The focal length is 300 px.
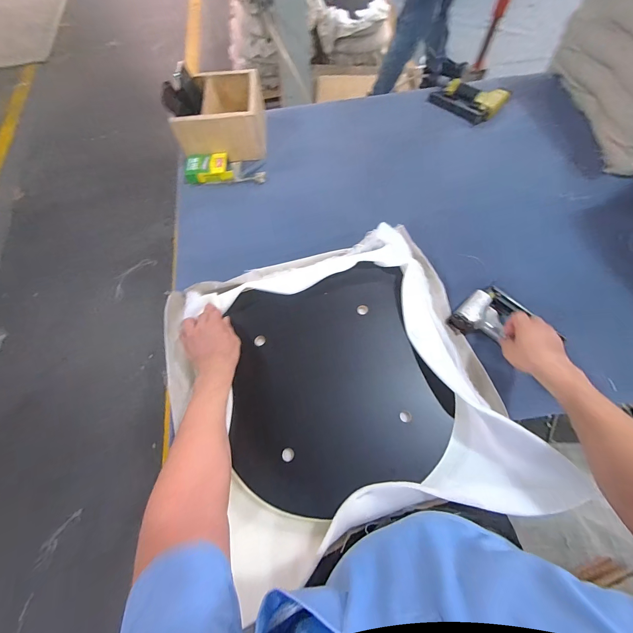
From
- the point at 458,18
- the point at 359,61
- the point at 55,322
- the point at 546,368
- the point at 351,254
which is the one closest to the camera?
the point at 546,368

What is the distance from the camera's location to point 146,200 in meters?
2.183

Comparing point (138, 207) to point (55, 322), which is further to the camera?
point (138, 207)

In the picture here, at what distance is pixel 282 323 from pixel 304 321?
0.047 meters

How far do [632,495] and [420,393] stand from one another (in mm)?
279

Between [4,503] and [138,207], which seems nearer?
[4,503]

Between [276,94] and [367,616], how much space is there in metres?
2.425

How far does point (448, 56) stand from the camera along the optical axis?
155.6 centimetres

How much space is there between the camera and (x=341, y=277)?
66.5 cm

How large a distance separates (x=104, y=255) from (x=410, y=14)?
2123 mm

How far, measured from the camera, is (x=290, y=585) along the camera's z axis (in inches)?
16.74

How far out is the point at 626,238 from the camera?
737 mm

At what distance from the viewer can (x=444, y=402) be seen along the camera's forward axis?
1.809ft

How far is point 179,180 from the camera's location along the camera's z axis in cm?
86.1

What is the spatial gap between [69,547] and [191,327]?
1389mm

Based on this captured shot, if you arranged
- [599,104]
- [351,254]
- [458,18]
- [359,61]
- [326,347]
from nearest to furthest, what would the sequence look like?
[326,347] < [351,254] < [599,104] < [458,18] < [359,61]

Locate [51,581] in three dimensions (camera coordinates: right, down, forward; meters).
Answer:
(-1.054, 1.054, 1.181)

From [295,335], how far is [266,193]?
0.566 meters

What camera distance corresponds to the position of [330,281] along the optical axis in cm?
66.0

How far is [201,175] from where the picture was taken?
0.837 m

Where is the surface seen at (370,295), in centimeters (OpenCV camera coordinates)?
(11.2, -4.3, 64.2)

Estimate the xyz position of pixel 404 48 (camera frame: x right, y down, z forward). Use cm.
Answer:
(37.8, -115.7, 133.3)

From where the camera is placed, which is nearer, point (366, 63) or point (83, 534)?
point (83, 534)
